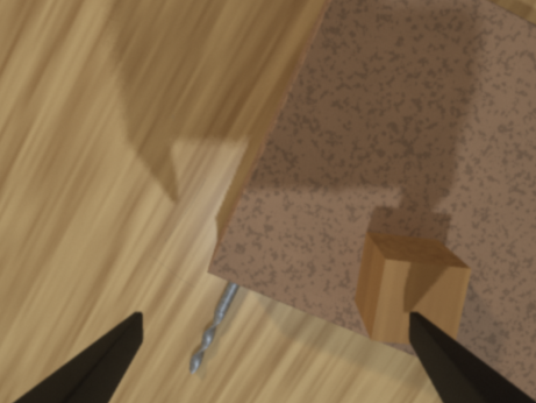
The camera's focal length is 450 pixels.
<question>Which way should you move, and how far in each direction, so you point directly at the drill bit at <212, 329>, in centimeters? Roughly is fine. Answer in a sentence.</question>
<answer>I'd say 3 cm to the left and 4 cm down.</answer>
<question>Are the jaws nearer the box at <450, 164> or the cube at <408, 285>? Answer in a sentence.</question>
<answer>My pick is the cube.</answer>
<question>To reach the surface at <186, 389>, how far do I go left or right, up or down, forward or back, in centimeters? Roughly is fine. Reply in plain English.</question>
<answer>Should be 5 cm to the left, 7 cm down and 8 cm forward.</answer>
<question>Compute the x-y correction (gripper frame, no approach) needed to point the gripper at the surface at <259, 348>. Give it in centimeters. Roughly is fine. Answer in a sentence.</question>
<answer>Go 1 cm to the left and 5 cm down.</answer>
<question>how far ahead of the gripper tips is the drill bit at <212, 329> along its axis
Give it in centimeters. Roughly is fine. Tell me briefly.</question>
<answer>Estimated 8 cm.</answer>
<question>Distance of the surface at <105, 323> from the lens, in centimeters? Roughly is fine. Tell me briefly.</question>
<answer>Close to 23 cm.</answer>
<question>In this wrist-cam shot, is the surface at <105, 323> right of the fingers?</question>
<answer>No</answer>
